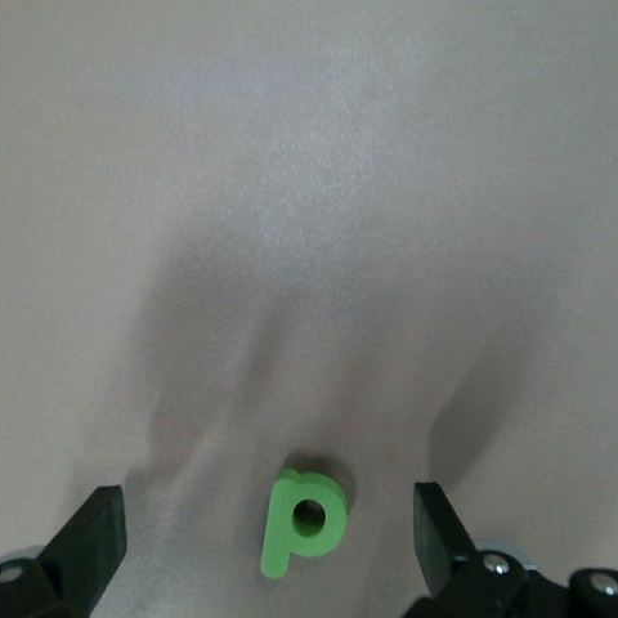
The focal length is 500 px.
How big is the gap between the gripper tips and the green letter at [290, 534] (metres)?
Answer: 0.017m
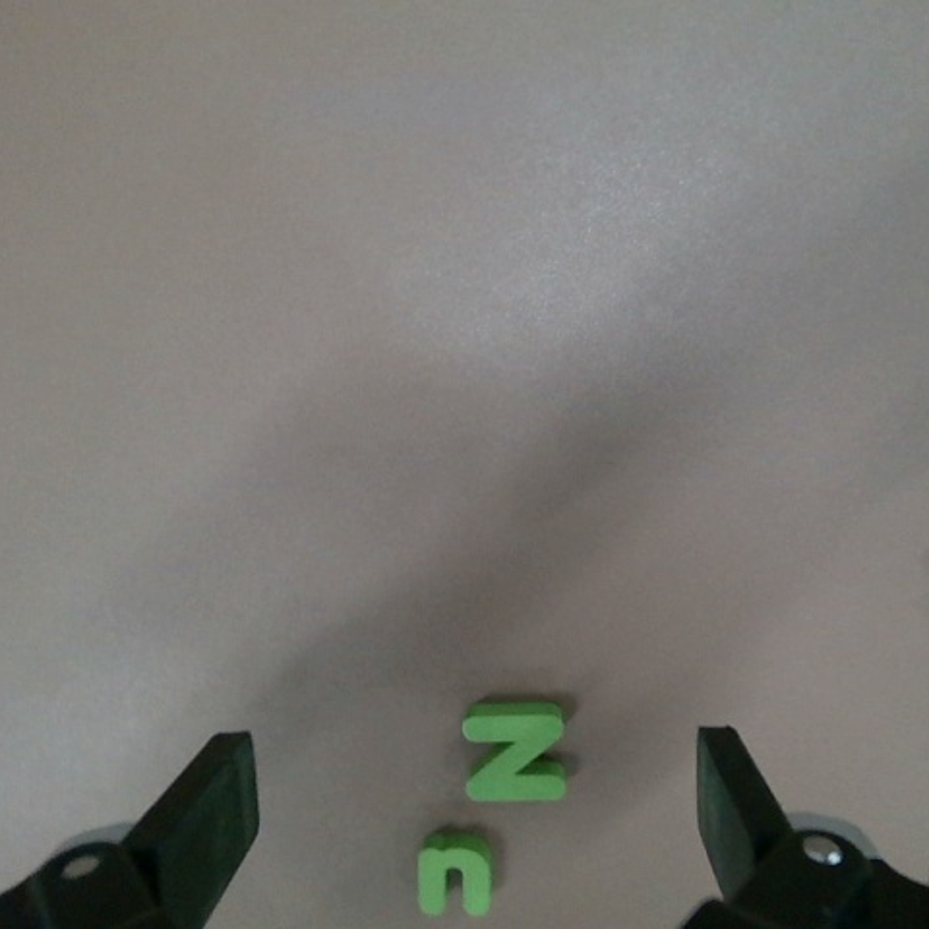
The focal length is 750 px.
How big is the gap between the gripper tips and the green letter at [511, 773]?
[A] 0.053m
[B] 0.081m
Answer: B
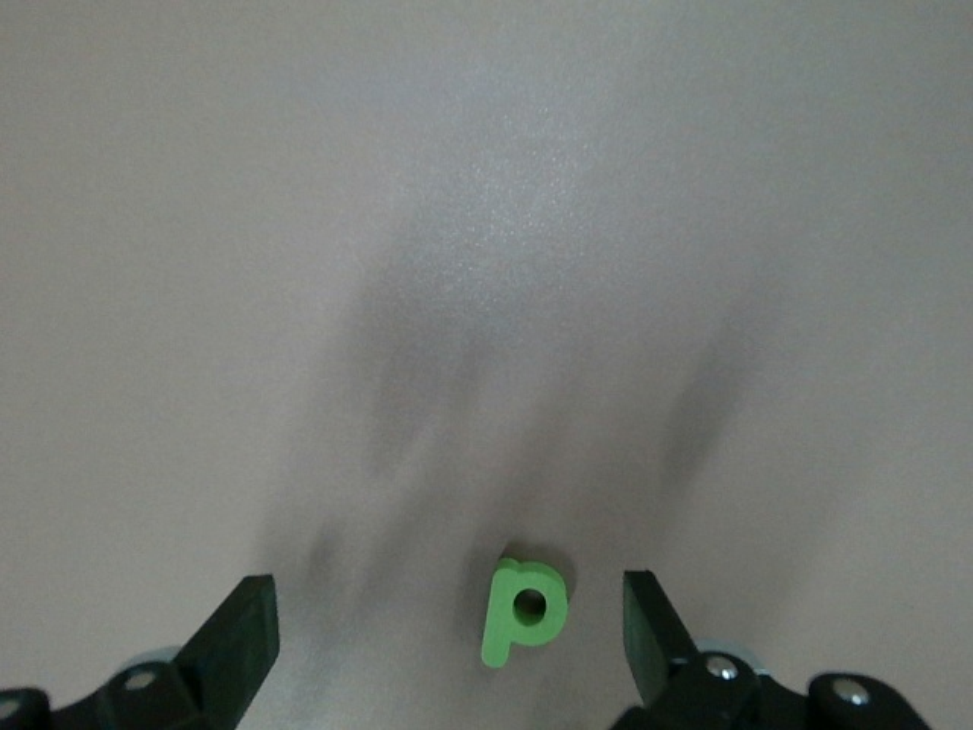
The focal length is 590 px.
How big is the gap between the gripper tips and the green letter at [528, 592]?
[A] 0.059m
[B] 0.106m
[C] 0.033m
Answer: C
